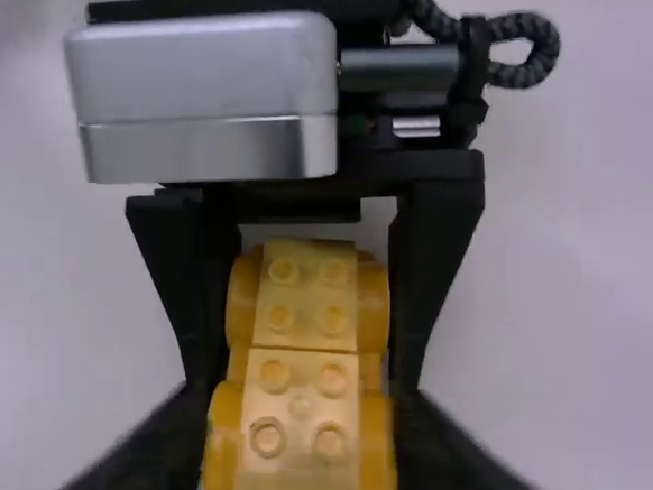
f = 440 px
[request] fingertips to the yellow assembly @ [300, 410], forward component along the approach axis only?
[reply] 12 mm.
